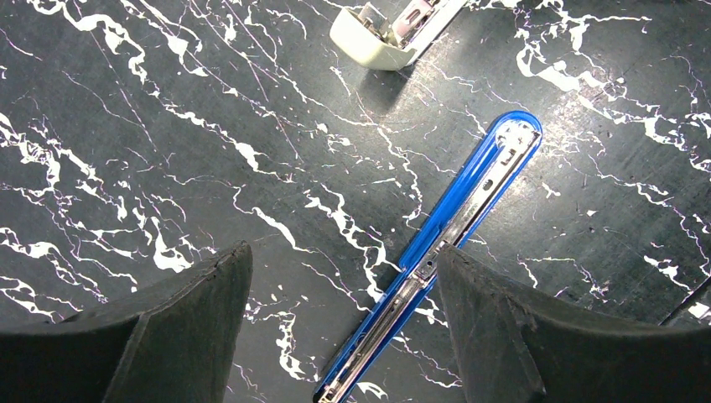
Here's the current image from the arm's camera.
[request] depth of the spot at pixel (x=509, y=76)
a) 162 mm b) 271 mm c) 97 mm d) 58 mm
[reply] b
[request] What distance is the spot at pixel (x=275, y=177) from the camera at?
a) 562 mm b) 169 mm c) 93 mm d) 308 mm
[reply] d
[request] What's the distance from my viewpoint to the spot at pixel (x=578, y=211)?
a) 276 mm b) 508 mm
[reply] a
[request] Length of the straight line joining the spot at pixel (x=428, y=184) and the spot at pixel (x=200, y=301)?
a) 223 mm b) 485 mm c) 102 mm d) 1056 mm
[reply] a
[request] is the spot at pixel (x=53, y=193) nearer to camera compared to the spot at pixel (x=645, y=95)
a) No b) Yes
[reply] a
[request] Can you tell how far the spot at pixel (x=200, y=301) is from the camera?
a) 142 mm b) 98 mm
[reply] b
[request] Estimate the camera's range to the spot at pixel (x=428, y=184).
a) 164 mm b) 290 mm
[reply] b
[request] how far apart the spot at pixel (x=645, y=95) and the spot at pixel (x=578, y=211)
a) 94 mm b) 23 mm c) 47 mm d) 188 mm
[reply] a
